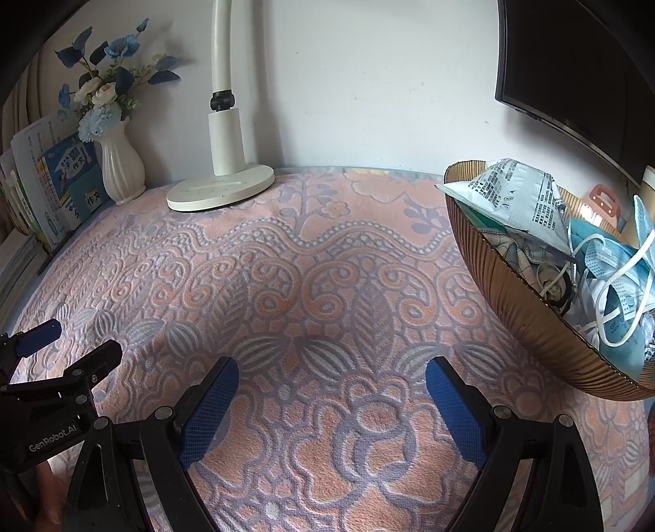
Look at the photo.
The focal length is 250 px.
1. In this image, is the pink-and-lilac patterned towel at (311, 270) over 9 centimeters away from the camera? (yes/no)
yes
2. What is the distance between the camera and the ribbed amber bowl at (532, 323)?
8.4 centimeters
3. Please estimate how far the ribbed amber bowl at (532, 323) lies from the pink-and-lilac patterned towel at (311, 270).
15.2 centimeters
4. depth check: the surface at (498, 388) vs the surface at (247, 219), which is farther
the surface at (247, 219)
